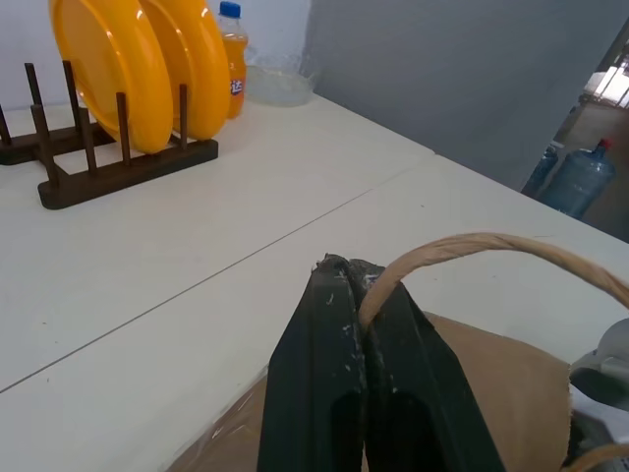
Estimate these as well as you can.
1. Estimate how far from the lens the point at <233, 294> is.
about 32.2 cm
2. Estimate how far from the lens the point at <44, 334> is.
about 26.1 cm
3. Estimate how far from the lens the point at <71, 346> is.
about 25.9 cm
4. Estimate how far from the lens the point at <254, 261> is.
about 36.0 cm
5. Estimate how far from the lens the point at <52, 208> is.
about 36.3 cm
6. Estimate how far from the lens the point at <249, 306> is.
about 31.5 cm
